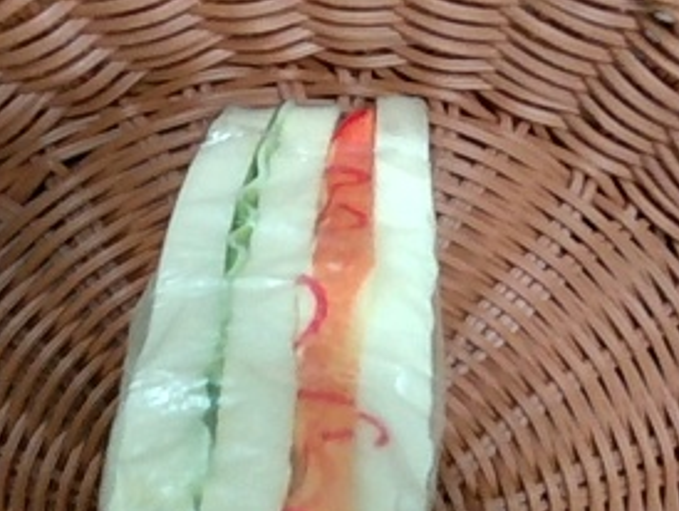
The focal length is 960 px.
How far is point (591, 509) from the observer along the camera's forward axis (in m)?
0.231

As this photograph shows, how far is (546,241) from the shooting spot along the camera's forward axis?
0.747 ft

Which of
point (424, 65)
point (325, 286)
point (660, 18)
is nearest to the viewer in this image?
point (325, 286)

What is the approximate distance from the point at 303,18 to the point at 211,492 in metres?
0.112

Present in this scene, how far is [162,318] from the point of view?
162 mm

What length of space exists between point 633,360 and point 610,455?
0.023 m

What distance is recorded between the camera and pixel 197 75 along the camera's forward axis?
0.220 m

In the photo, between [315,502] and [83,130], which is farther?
[83,130]

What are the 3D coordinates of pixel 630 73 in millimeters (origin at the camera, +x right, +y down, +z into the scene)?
(60, -37, 198)

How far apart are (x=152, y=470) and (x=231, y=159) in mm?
77

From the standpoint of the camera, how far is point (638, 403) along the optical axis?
0.754 ft

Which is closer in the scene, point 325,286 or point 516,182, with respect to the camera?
point 325,286

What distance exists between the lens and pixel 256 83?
0.222 m

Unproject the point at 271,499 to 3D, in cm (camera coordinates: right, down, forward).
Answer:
(-1.0, 3.5, 13.5)

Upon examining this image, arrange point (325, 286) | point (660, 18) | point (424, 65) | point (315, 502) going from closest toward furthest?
point (315, 502) < point (325, 286) < point (660, 18) < point (424, 65)

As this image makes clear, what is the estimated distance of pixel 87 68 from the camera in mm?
211

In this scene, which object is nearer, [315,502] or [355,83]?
[315,502]

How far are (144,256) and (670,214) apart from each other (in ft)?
0.399

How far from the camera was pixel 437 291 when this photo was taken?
0.175 metres

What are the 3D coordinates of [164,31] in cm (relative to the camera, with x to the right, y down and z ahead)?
(-3.8, -4.8, 20.8)

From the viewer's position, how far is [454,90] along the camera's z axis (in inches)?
8.70

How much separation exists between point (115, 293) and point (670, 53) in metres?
0.132

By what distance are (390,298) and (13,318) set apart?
0.104 meters
